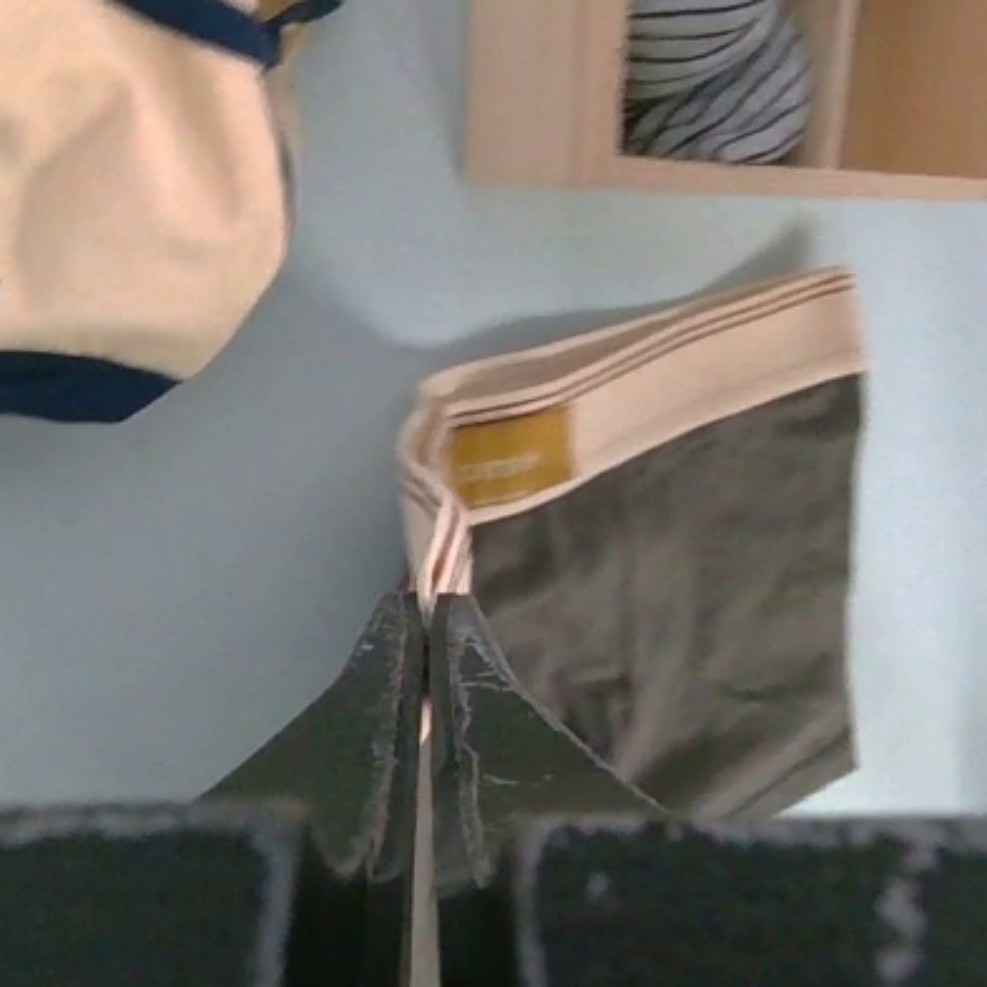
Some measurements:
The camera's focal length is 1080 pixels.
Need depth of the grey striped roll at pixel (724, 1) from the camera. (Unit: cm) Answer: 23.9 cm
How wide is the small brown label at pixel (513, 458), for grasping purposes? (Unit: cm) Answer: 2.2 cm
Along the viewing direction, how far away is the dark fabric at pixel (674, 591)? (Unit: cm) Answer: 34.7 cm
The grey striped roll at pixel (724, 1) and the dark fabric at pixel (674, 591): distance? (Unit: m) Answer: 0.179 m
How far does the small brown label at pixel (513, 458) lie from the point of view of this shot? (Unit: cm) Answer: 29.8 cm
